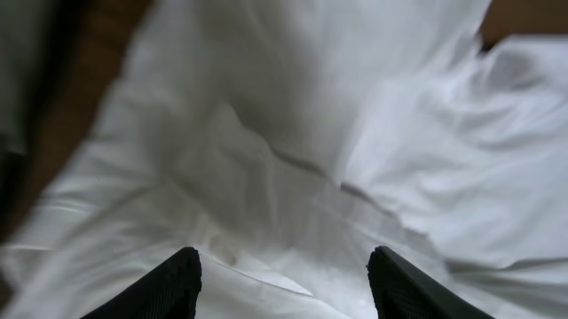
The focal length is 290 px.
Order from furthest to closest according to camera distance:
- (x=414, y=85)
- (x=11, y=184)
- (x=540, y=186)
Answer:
(x=540, y=186) → (x=414, y=85) → (x=11, y=184)

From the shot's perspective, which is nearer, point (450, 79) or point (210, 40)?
point (210, 40)

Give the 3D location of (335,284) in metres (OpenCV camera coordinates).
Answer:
(0.030, 0.076, 0.175)

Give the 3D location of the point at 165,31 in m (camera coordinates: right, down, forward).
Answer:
(-0.063, -0.067, 0.149)

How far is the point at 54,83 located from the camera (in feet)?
0.441

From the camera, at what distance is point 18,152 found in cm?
13.0

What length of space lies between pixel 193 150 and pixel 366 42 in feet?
0.416

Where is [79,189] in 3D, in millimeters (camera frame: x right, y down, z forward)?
(-99, 14, 137)

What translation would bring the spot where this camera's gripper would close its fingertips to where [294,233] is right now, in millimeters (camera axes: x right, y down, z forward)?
(6, 9, 73)

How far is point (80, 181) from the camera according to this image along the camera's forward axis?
137mm

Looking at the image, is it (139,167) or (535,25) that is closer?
(139,167)

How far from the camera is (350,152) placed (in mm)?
180

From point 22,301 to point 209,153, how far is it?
10.6cm

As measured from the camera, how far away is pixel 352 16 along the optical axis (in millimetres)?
181

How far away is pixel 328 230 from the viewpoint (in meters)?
0.175

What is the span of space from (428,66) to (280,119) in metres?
0.114

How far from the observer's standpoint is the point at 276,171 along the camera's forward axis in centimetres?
16.5

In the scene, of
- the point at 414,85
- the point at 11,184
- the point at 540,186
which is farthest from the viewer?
the point at 540,186

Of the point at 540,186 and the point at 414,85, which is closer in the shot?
the point at 414,85

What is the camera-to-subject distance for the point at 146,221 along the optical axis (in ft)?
0.476

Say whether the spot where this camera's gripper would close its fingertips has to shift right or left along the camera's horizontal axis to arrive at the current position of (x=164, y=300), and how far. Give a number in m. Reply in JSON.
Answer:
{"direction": "left", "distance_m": 0.028}

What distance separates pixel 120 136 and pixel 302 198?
102 millimetres

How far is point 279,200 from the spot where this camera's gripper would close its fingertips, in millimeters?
71

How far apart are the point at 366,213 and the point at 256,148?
82 mm

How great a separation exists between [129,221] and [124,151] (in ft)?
0.116

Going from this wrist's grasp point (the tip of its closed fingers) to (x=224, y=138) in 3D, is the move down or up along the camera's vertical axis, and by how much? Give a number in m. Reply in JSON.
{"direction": "up", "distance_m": 0.045}

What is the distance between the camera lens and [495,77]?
8.42 inches
